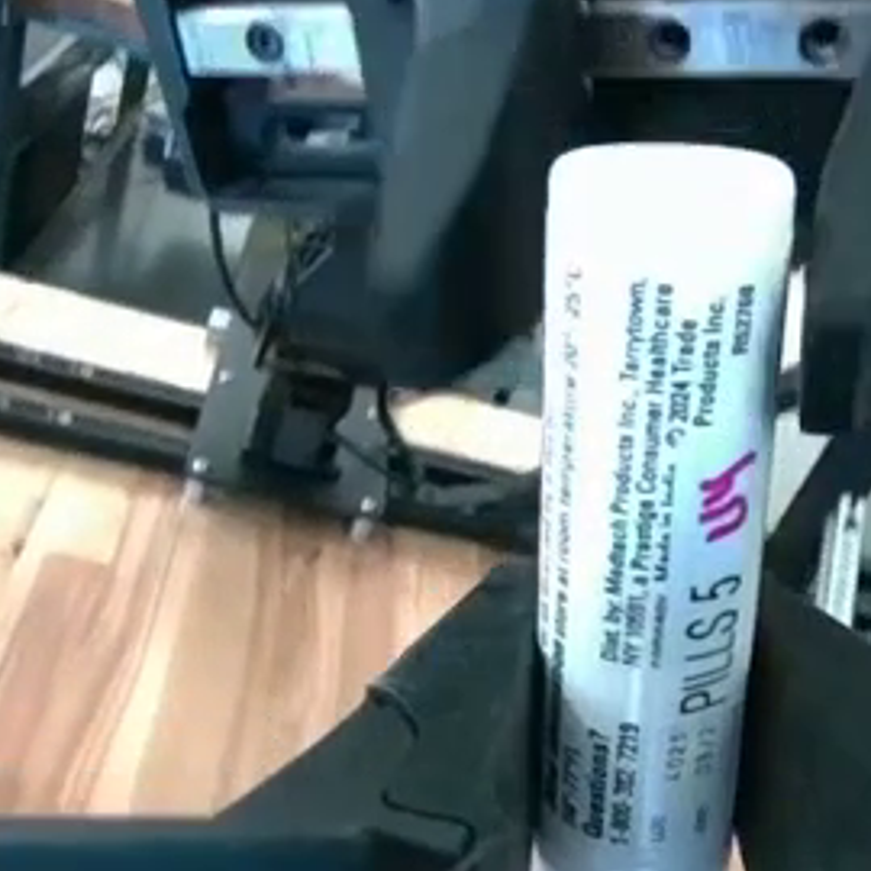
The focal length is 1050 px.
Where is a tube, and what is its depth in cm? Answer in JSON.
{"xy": [646, 620], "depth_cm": 8.1}
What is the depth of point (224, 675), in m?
0.547
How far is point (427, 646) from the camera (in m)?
0.083
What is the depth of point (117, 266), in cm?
228.8
